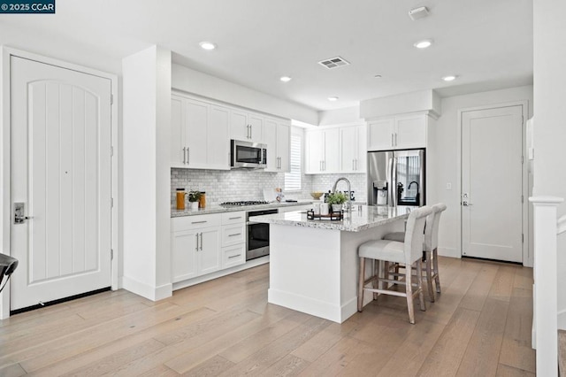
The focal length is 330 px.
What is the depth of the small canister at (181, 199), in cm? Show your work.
Endpoints: (180, 188), (180, 210)
Real size ≈ 28.0 cm
Apparent size = 210 - 188 = 22 px
Depth = focal length · real size / apparent size = 330 · 28.0 / 22 = 420.0 cm
